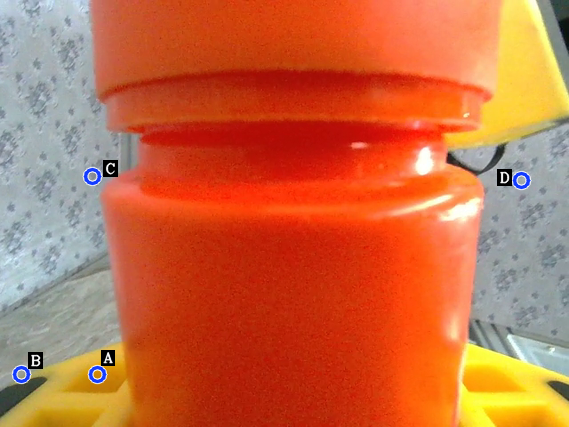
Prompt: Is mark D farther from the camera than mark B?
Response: yep

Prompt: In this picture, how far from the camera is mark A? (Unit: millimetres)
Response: 67 millimeters

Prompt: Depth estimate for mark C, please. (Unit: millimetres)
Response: 634 millimeters

